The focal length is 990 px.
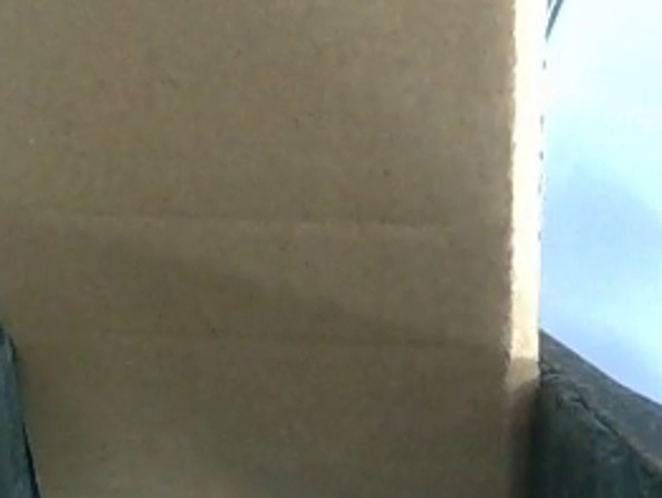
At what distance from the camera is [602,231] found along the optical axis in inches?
30.87

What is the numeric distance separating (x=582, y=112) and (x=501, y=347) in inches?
28.48

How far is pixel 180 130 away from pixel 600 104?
737mm

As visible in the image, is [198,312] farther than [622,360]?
No

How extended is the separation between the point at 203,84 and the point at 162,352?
3.3cm

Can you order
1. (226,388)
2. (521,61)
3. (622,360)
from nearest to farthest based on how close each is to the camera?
1. (521,61)
2. (226,388)
3. (622,360)

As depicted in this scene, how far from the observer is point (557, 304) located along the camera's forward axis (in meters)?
0.789

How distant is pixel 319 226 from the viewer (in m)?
0.105

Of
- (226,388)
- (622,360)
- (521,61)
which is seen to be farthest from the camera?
(622,360)

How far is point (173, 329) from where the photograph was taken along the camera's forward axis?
4.48 inches

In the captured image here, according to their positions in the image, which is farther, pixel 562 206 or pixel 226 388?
pixel 562 206

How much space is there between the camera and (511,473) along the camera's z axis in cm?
11.7

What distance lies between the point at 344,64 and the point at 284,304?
1.10 inches

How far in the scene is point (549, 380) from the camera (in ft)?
0.370

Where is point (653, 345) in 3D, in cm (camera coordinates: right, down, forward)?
(24.3, 7.2, 76.6)

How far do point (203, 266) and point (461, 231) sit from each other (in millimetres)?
28

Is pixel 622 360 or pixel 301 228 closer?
pixel 301 228

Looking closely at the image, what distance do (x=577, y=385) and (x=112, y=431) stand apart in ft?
0.182

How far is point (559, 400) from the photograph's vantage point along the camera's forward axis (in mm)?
108

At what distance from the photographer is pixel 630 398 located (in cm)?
10.5

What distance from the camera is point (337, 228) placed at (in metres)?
0.105

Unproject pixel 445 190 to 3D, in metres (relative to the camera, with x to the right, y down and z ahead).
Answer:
(0.012, -0.006, 0.102)

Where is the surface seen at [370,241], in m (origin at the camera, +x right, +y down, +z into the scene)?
(0.004, -0.001, 0.105)
